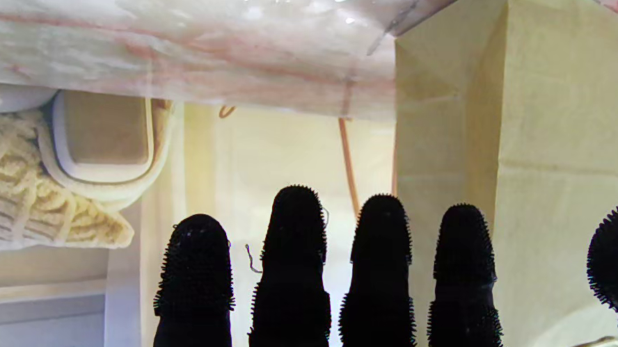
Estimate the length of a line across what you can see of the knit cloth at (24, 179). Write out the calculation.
True span ≈ 15.6 cm
Opposite edges: (19, 112), (29, 246)
Apparent span = √((29 - 19)² + (246 - 112)²) = 134 px
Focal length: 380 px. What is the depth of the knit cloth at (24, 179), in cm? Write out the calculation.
Depth = focal length · true span / apparent span = 380 · 15.6 / 134 = 44.2 cm
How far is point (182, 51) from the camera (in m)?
0.319
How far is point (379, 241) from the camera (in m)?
0.109
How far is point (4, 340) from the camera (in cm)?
37.8
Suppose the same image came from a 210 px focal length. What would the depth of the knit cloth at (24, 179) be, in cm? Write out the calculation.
Depth = focal length · true span / apparent span = 210 · 15.6 / 134 = 24.4 cm
